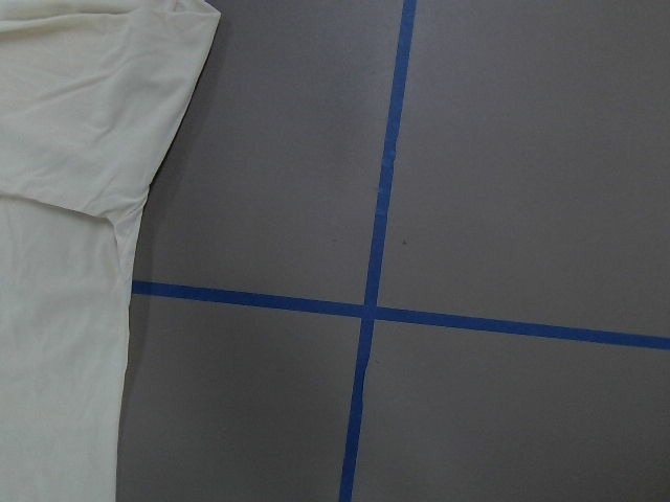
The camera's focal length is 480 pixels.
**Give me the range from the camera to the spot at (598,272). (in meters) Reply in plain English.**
Roughly 0.387 m from the viewpoint.

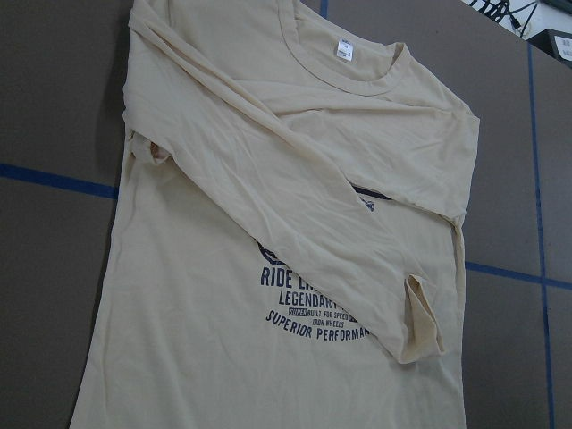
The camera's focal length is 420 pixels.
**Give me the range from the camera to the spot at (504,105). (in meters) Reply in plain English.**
Roughly 0.629 m from the viewpoint.

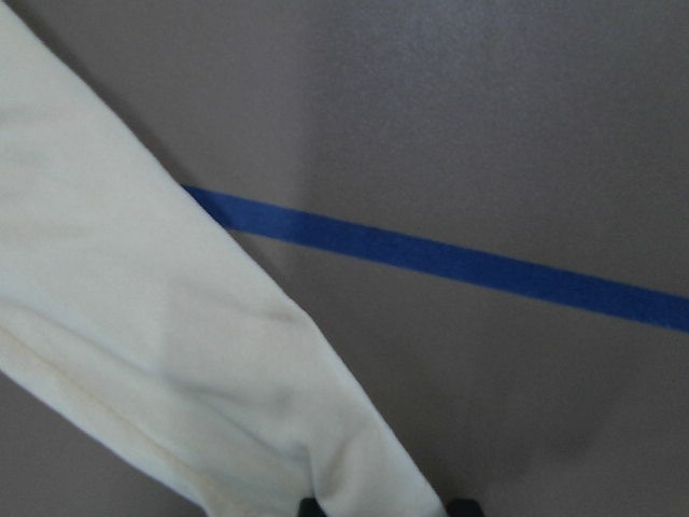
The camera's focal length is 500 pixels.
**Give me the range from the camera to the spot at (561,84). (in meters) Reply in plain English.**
Roughly 0.143 m from the viewpoint.

